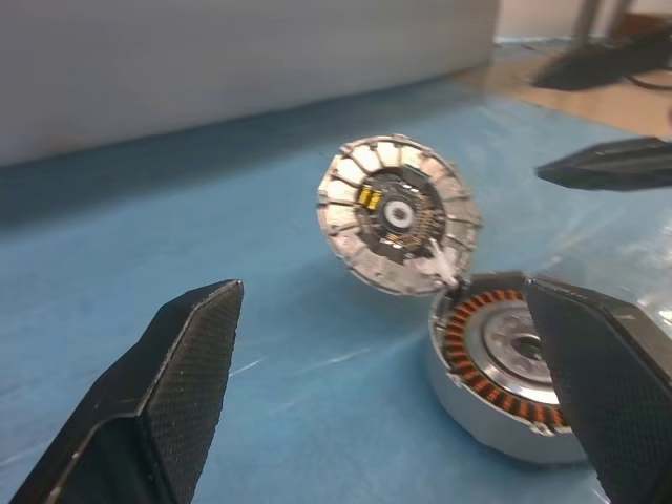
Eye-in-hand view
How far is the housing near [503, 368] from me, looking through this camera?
167 millimetres

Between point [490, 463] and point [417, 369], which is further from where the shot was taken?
point [417, 369]

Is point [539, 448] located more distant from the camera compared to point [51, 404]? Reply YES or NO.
NO

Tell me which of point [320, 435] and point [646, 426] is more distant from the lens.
point [320, 435]

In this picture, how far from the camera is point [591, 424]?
78 millimetres

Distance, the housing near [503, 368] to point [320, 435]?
83 millimetres

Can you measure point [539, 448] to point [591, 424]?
84 millimetres

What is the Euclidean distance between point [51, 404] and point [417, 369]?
179 millimetres

